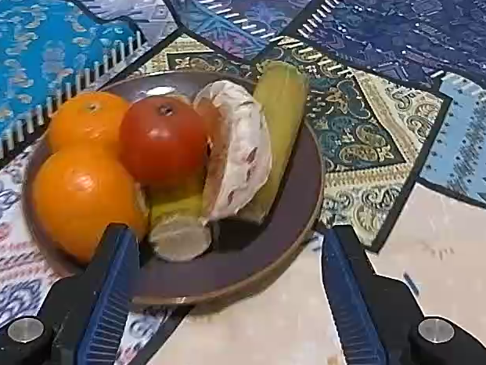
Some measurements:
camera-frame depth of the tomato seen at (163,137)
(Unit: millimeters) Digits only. 243
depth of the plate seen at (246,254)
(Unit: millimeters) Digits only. 263
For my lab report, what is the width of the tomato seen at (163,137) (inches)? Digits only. 1.8
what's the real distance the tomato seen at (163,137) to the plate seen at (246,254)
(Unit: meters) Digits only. 0.081
